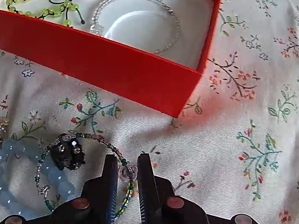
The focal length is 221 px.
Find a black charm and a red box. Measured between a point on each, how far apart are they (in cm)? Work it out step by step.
Black charm: at (68, 155), depth ≈ 13.4 cm
Red box: at (112, 67), depth ≈ 13.2 cm
Difference in the image plane ≈ 6.2 cm
Depth difference = 13.4 − 13.2 = 0.2 cm
Straight-line distance = √(difference in the image plane² + depth difference²) = √(6.2² + 0.2²) = 6.2 cm
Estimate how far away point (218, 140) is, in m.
0.142
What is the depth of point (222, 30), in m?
0.193
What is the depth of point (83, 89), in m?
0.160
